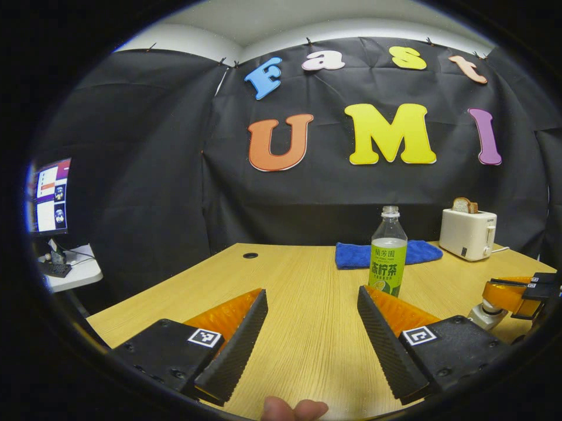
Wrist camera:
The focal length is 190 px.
Relative to the camera, pixel column 424, row 117 sits at a depth of forty-six centimetres.
Straight-line distance, pixel column 215, row 300 to pixel column 305, row 246: forty-one centimetres.
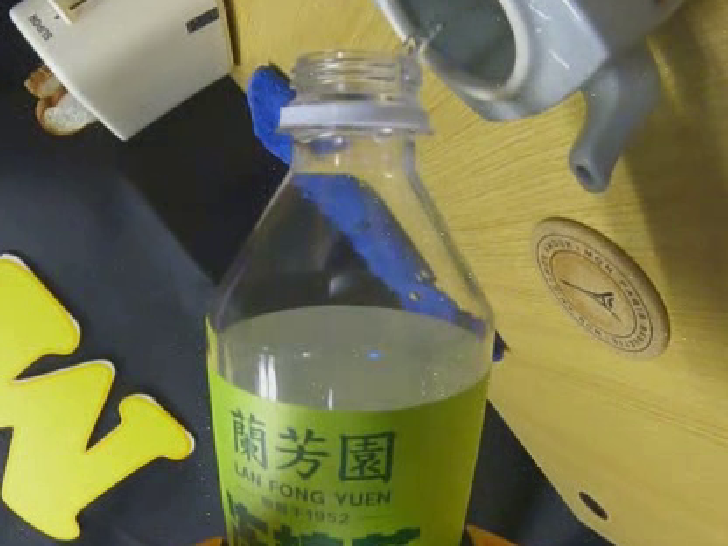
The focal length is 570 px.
Relative to the camera, pixel column 158, row 471 sits at a depth of fifty-nine centimetres.
Straight-line distance, pixel column 2, row 417 to pixel column 35, row 200: twenty-nine centimetres.
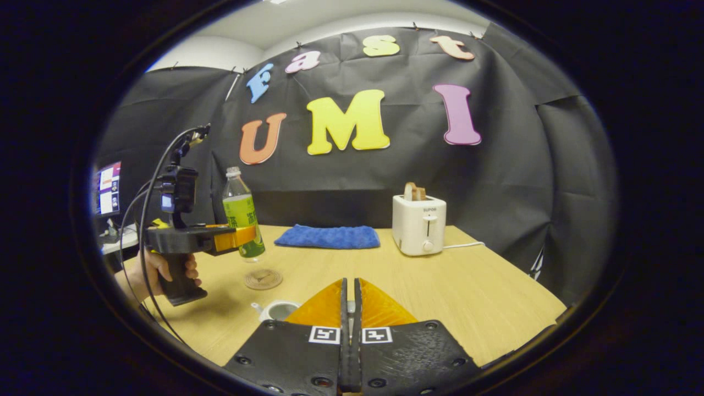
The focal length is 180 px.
Relative to the camera, pixel column 339, row 171 sits at a depth of sixty-nine centimetres.
Straight-line distance, pixel column 280, row 276 to pixel column 339, row 171: fifty centimetres.
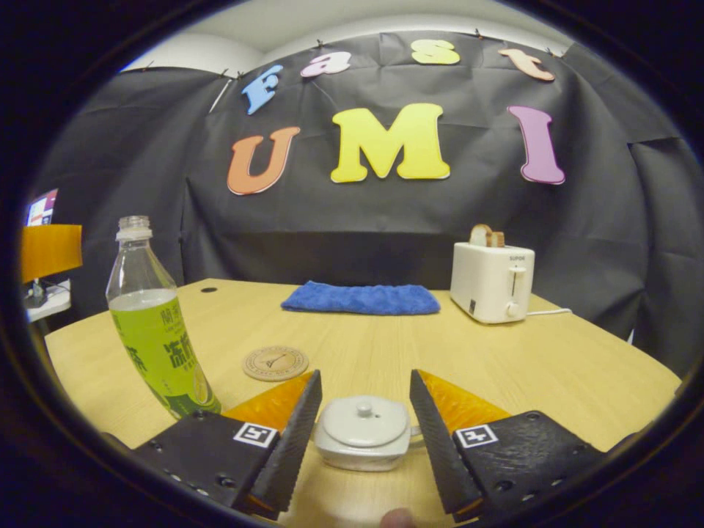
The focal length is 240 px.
Relative to the camera, pixel column 350, row 252 sits at a depth of sixty-eight centimetres.
Straight-line distance, pixel column 474, row 140 to pixel column 350, row 252: fifty-four centimetres.
